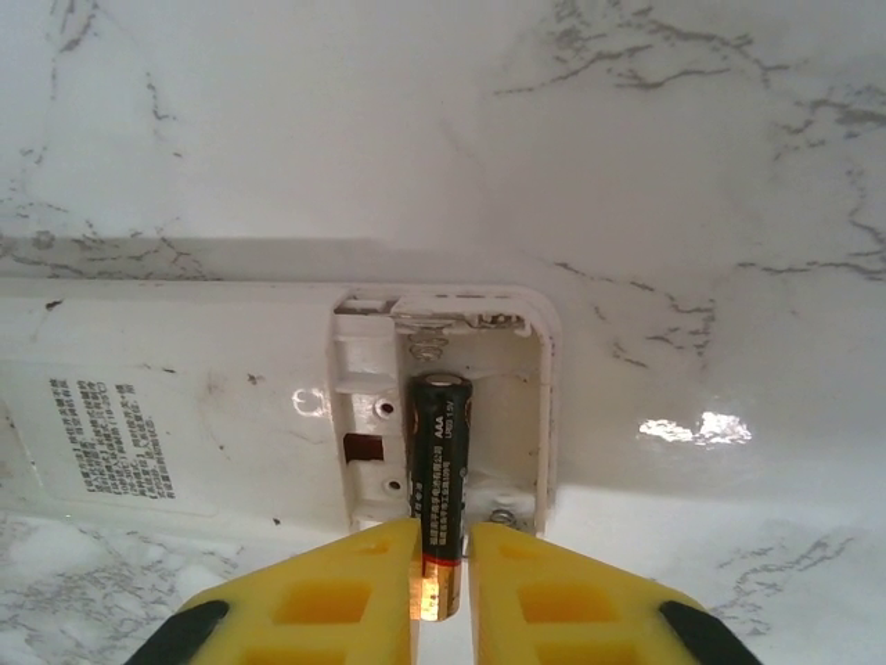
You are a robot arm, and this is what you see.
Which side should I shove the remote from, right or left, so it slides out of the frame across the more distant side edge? Left.
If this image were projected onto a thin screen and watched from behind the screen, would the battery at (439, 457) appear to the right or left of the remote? Left.
